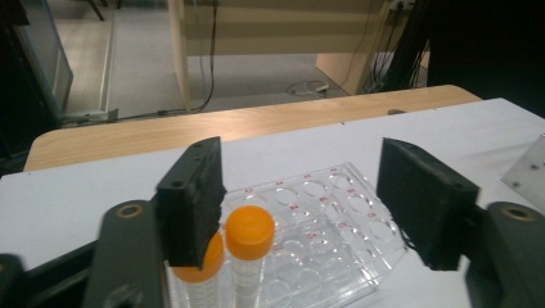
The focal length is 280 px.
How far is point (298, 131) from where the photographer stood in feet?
1.264

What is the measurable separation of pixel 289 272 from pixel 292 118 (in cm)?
32.2

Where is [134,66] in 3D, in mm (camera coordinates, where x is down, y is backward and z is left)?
(-640, -2018, 1002)

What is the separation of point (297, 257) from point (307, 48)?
63.24 inches

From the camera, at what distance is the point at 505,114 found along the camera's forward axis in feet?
1.656

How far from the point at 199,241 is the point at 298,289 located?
0.101 m

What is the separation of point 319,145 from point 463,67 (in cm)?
122.2

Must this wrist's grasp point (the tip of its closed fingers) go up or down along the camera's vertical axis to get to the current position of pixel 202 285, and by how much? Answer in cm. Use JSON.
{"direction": "down", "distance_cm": 4.5}

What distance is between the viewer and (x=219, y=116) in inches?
16.84

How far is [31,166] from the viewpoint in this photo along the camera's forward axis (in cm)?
30.9

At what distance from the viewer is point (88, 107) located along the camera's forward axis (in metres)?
1.555

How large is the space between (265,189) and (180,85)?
5.536ft

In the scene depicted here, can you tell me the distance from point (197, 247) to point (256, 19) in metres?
1.501

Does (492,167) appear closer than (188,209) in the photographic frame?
No

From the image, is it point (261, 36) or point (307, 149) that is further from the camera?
point (261, 36)

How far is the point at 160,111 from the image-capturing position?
5.291 ft

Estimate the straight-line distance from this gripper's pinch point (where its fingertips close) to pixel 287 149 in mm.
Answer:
241

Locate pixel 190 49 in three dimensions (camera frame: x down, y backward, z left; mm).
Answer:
(-524, -1393, 407)

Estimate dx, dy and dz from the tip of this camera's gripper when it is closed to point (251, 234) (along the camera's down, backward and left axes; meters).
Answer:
(0.030, 0.000, 0.018)

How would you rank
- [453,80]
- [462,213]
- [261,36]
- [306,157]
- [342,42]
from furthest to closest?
[342,42]
[261,36]
[453,80]
[306,157]
[462,213]

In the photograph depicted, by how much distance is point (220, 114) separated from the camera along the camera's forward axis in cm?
43.2

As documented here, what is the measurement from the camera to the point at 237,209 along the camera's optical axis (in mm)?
120

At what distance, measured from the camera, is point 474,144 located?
415 mm

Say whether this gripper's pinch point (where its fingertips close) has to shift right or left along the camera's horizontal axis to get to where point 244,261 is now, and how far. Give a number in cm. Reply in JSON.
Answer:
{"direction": "left", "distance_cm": 2.1}

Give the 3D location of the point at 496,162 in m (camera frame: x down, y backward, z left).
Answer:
(0.012, -0.387, -0.314)

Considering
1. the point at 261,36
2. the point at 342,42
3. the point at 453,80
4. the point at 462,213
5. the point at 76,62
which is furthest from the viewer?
the point at 76,62

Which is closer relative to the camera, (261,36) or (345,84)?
(261,36)
